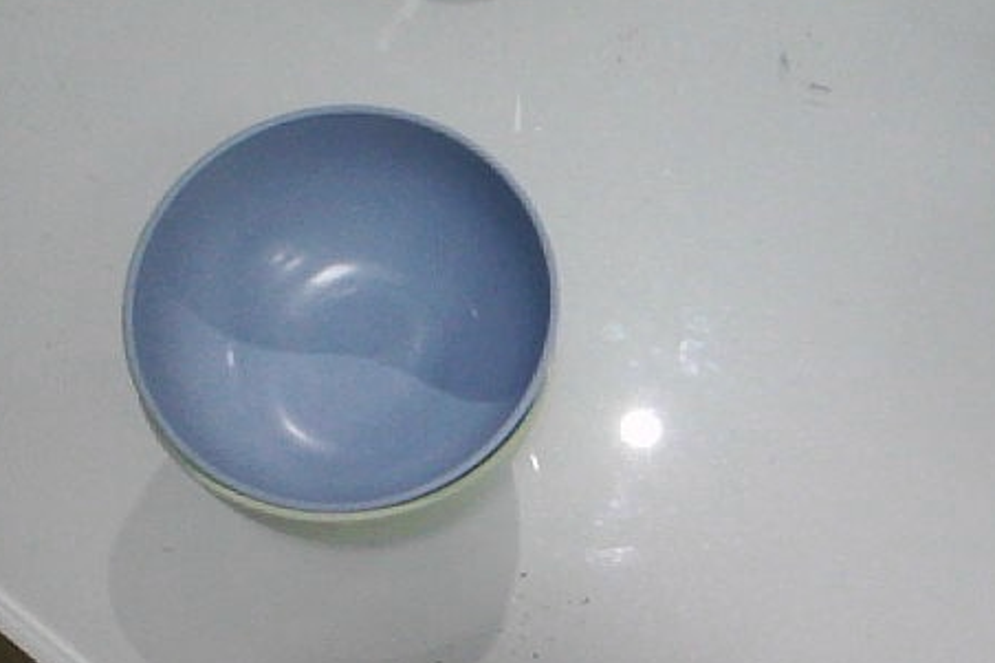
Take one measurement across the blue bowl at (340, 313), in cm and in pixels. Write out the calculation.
Physical size ≈ 13.2 cm
Edges: (126, 312), (551, 312)
Size in pixels = 551 − 126 = 425 px
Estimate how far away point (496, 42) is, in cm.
51.0
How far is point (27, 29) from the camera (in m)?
0.50
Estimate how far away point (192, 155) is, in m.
0.47
